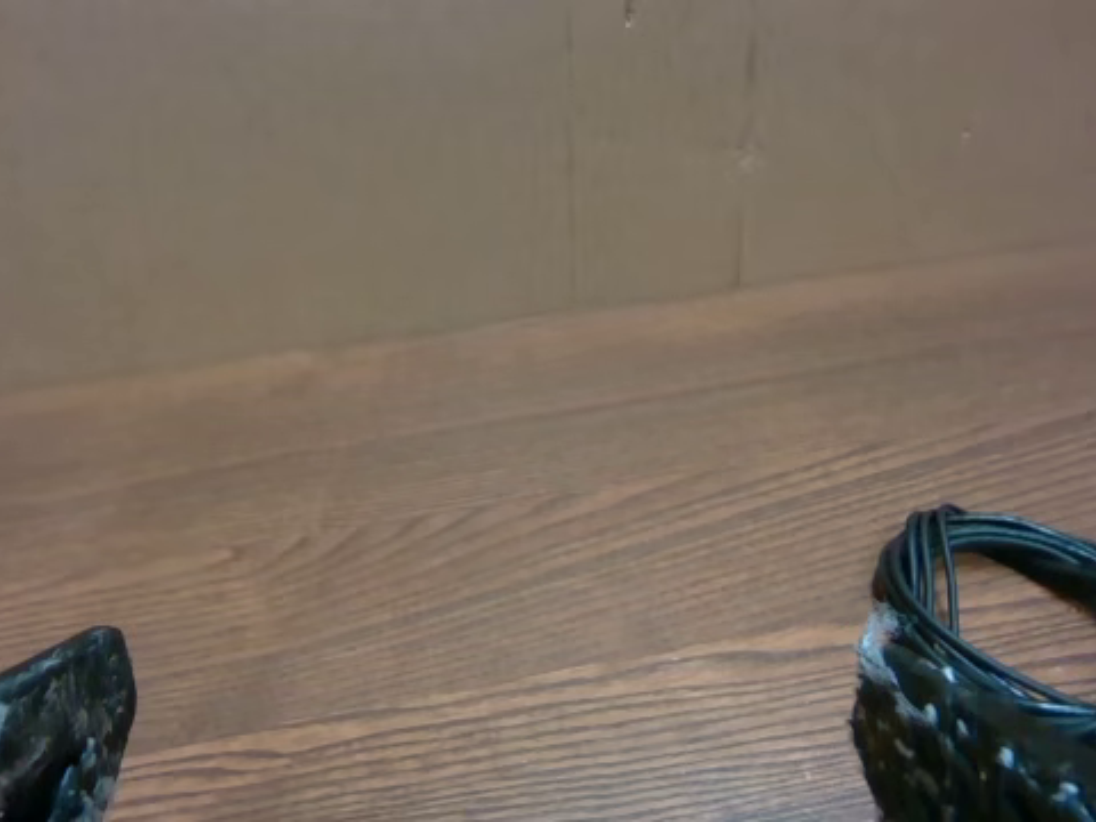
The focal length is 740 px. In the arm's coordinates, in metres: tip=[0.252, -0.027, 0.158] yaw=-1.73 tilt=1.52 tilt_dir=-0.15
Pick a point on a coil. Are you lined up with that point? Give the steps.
Coil: at (1074, 617)
Spot straight below the gripper: below the picture
Error right in the picture ≈ 0.224 m
Error up in the picture ≈ 0.161 m
Picture right, in the arm's axes = (cos(yaw), sin(yaw)) = (cos(-1.73), sin(-1.73)) = (-0.159, -0.987)
Picture up, in the arm's axes = (-sin(yaw), cos(yaw)) = (0.987, -0.159)
Move = error right · picture right + error up · picture up = 0.224 · (-0.159, -0.987) + 0.161 · (0.987, -0.159) = (0.123, -0.247) m
Target = tip + move = (0.252, -0.027) + (0.123, -0.247) = (0.375, -0.274) m
Distance to move = √(0.123² + (-0.247)²) = 0.276 m
Lined up (within 0.02 m)? 0.276 ≥ 0.02, so no
